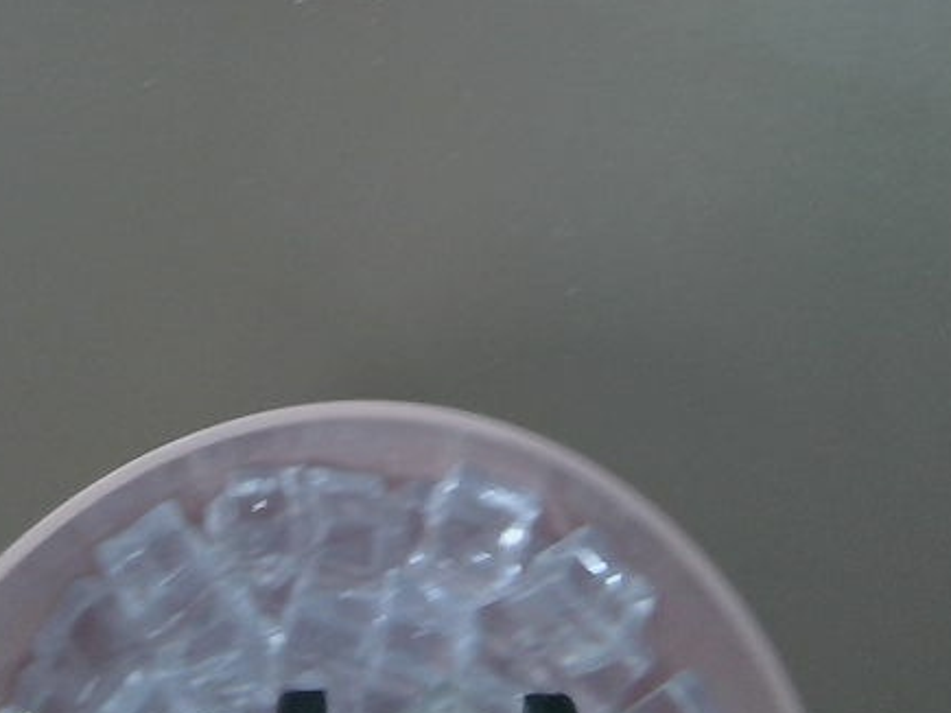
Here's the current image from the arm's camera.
The ice at (477, 534) has a depth from the camera of 245 mm.
Measured across, the ice at (477, 534) comes to 24 mm.
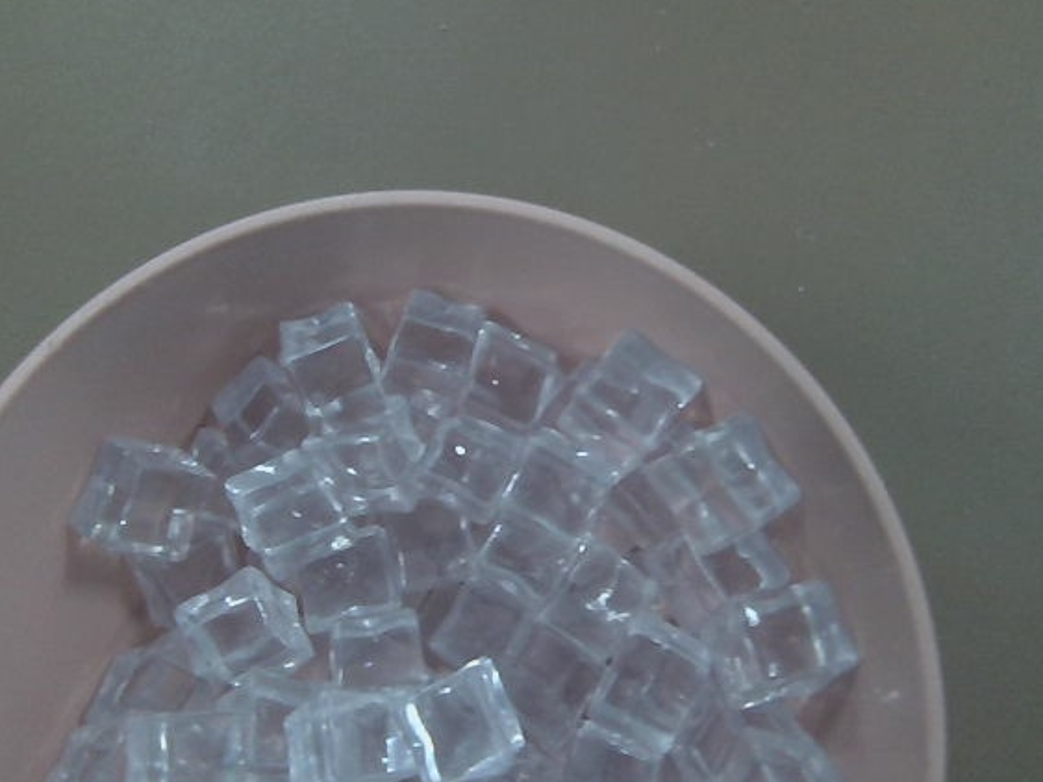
The ice at (239, 629) has a depth from the camera of 204 mm.
